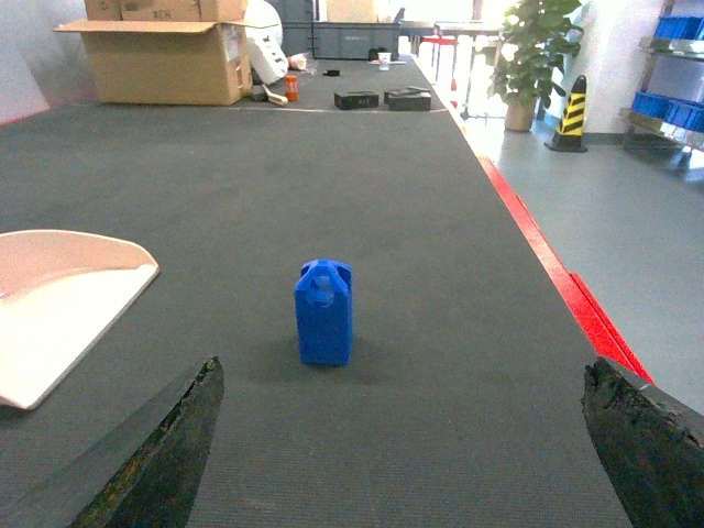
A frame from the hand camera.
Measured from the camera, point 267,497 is 11.4in away.
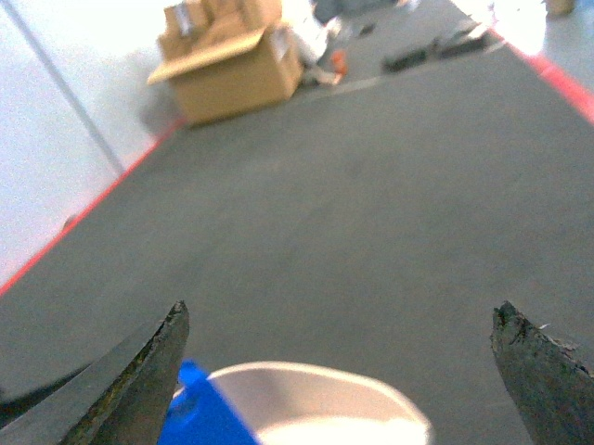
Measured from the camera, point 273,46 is 50.8in away.
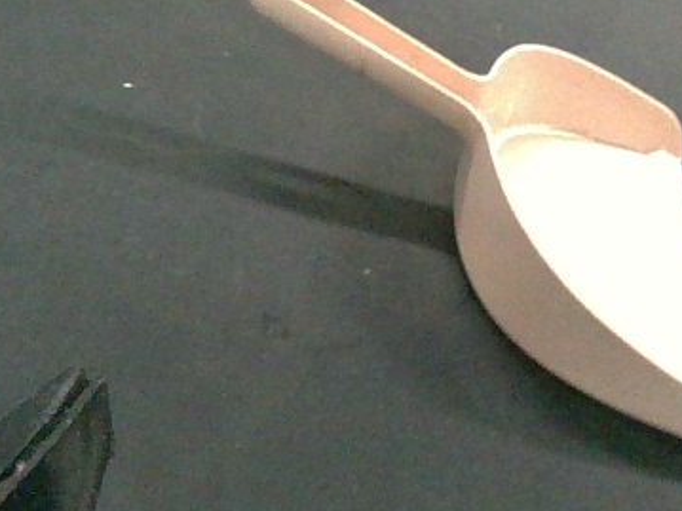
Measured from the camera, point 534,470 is 12.2in away.
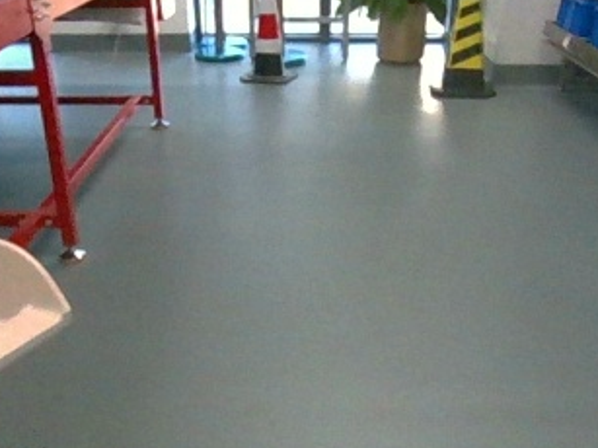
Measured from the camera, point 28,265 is 12.7in away.
